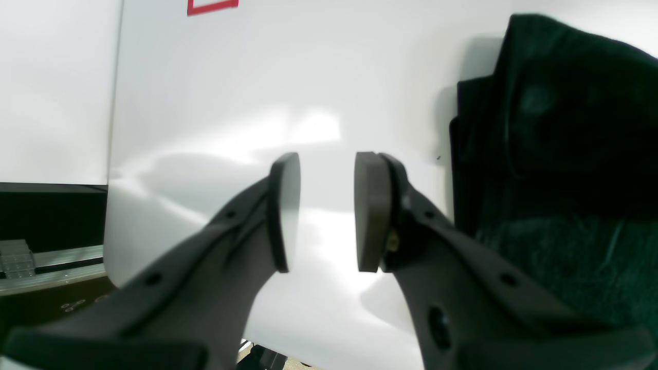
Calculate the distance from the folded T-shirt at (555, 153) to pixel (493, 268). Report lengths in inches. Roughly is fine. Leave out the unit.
6
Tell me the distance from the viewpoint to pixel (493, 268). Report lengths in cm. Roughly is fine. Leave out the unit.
6
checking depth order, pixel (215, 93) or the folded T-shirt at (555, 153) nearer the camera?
folded T-shirt at (555, 153)
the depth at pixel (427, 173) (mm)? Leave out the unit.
220
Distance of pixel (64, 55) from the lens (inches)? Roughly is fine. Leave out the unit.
14
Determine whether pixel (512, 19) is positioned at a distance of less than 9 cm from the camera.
No
